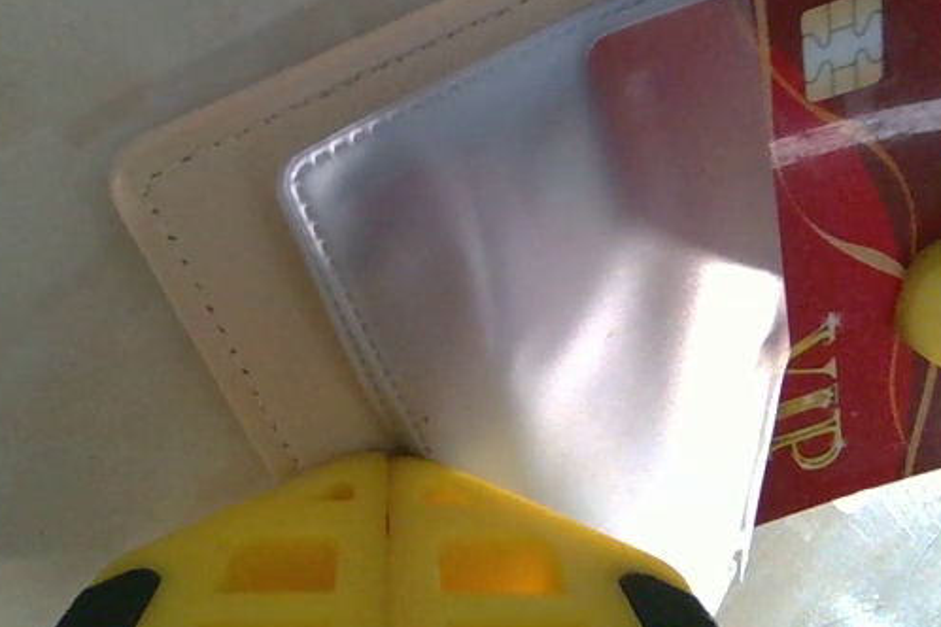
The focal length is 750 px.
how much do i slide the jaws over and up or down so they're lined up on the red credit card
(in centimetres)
5.9 centimetres to the right, then 2.9 centimetres up.
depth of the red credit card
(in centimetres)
9.3 centimetres.
